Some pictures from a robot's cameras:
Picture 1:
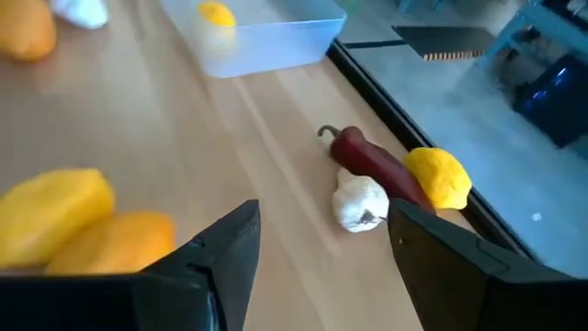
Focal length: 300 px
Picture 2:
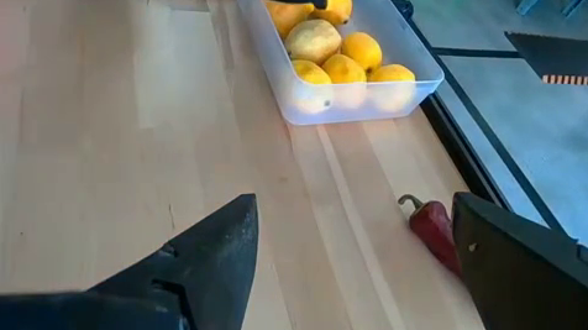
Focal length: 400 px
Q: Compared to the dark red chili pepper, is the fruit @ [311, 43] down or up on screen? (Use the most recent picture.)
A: Up
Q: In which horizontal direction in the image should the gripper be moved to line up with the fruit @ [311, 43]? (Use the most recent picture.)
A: Left
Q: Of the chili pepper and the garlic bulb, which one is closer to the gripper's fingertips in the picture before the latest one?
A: The garlic bulb
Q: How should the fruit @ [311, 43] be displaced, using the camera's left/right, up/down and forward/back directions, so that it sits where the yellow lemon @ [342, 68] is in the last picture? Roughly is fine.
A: Right by 3 cm, down by 3 cm, back by 2 cm
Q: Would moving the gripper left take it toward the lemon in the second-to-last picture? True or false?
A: False
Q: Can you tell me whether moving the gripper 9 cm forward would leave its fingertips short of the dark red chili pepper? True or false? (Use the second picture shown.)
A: True
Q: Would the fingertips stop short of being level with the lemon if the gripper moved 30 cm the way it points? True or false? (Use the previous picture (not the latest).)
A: False
